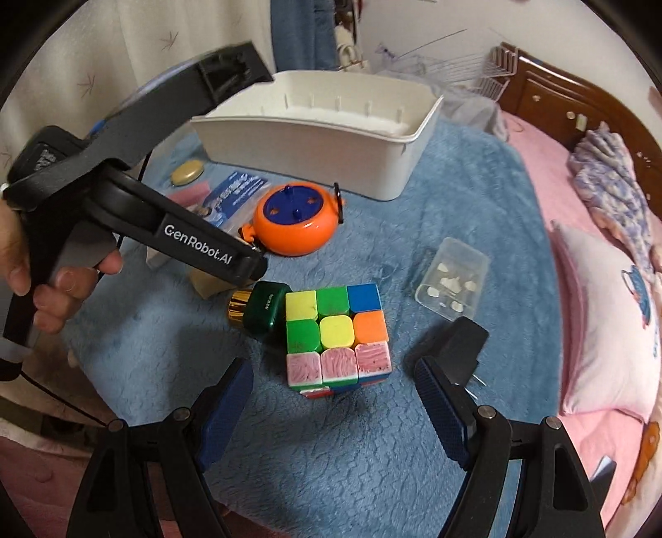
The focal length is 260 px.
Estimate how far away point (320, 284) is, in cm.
20.9
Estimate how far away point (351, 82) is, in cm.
32.8
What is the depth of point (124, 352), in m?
0.178
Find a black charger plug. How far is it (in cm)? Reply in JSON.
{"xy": [461, 350], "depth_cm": 15.5}
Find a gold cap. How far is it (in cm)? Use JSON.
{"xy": [238, 306], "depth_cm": 17.0}
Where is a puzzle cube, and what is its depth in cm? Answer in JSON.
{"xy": [337, 331], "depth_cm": 13.5}
